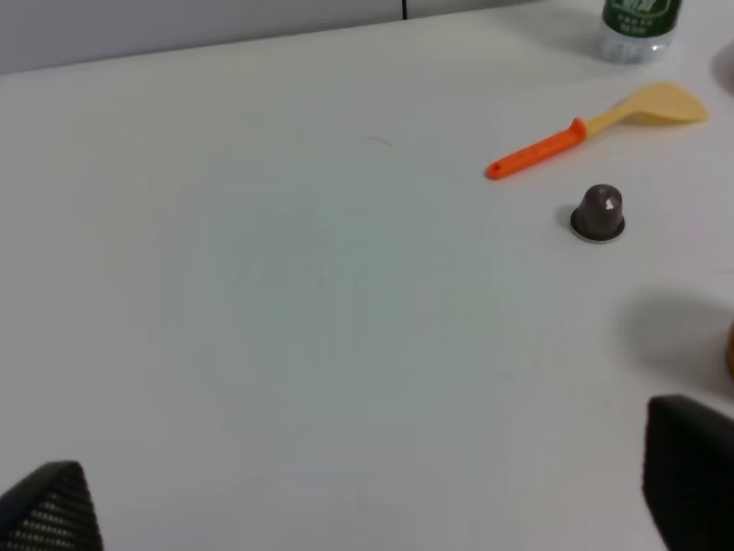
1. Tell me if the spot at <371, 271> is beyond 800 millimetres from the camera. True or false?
false
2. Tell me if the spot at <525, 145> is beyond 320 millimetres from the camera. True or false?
true
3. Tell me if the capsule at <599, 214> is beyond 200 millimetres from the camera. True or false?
true
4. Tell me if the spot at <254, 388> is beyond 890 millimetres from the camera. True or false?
false
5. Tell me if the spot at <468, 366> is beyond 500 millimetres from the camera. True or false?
false
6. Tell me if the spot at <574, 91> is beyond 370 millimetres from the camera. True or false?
true
